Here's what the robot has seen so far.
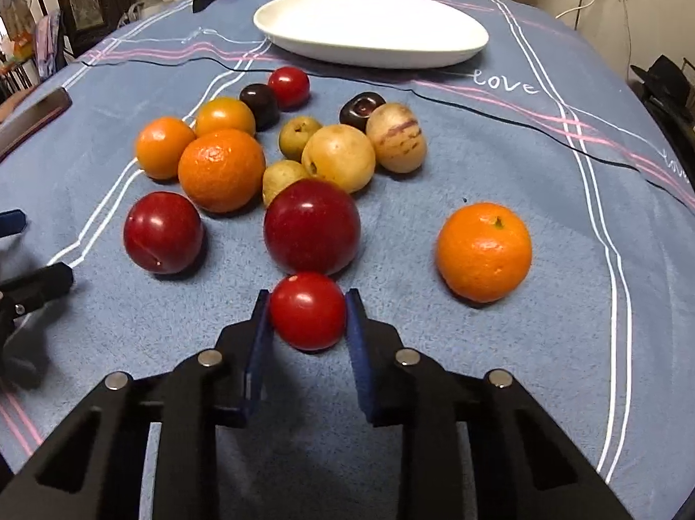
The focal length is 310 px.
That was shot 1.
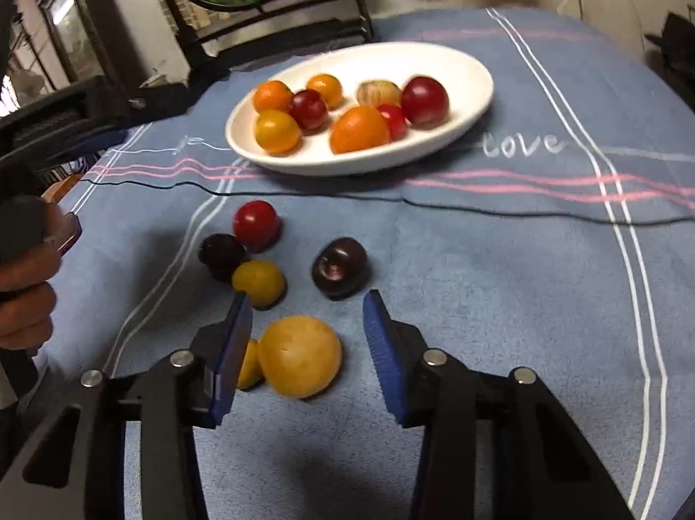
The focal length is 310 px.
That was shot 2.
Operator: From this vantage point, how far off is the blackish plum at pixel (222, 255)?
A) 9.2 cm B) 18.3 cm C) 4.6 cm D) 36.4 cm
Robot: B
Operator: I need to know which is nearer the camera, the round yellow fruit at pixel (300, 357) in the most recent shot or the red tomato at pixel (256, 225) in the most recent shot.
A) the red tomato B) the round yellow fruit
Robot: B
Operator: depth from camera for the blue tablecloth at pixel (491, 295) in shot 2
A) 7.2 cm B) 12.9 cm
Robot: B
